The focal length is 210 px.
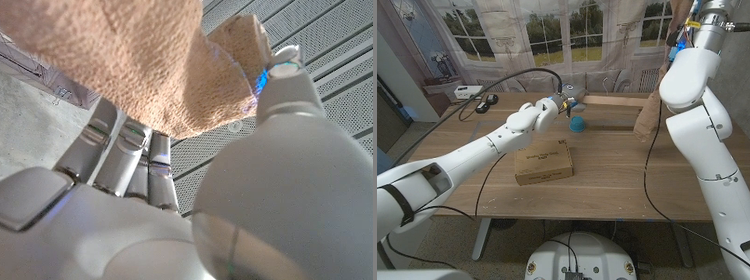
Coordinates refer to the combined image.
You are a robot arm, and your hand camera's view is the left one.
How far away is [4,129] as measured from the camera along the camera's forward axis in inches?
21.80

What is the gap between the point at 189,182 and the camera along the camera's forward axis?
3.874ft

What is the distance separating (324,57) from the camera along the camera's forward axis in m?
1.16

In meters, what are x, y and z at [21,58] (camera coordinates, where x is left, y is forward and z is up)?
(0.489, 0.546, 0.223)

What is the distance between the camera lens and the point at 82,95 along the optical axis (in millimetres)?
711

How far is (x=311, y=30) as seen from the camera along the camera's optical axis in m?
1.24

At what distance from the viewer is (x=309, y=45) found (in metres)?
1.21

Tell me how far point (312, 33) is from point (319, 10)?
131mm

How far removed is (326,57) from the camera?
1.16m

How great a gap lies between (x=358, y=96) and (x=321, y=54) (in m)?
0.26

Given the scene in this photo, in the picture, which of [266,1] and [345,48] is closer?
[345,48]

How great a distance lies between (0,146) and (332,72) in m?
1.39

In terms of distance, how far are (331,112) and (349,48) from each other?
0.30 metres

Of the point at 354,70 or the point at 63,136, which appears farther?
the point at 354,70

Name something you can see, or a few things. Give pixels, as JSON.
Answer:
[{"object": "wrap", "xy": [118, 40]}]

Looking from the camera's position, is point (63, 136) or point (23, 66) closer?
point (23, 66)

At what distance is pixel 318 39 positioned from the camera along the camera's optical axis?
1.20 m

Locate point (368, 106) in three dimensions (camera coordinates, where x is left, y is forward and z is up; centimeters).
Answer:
(-74.4, 102.9, 12.5)
